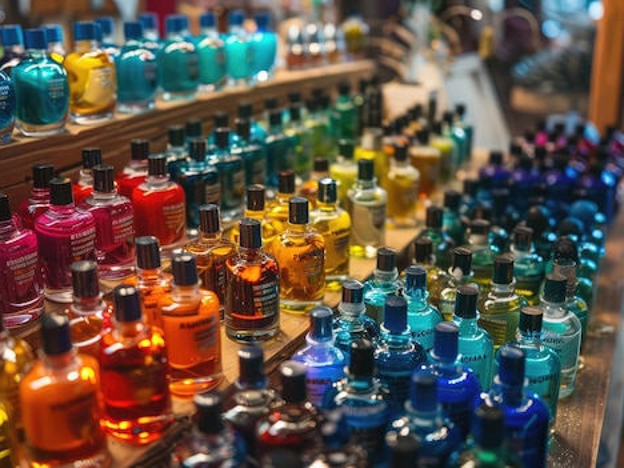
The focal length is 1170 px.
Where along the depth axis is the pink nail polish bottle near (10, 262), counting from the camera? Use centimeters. 63.7 cm
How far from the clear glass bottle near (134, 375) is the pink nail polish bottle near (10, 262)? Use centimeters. 10.6 cm
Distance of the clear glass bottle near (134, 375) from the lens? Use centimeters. 58.5 cm
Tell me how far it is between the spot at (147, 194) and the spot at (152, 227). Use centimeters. 2.2 cm
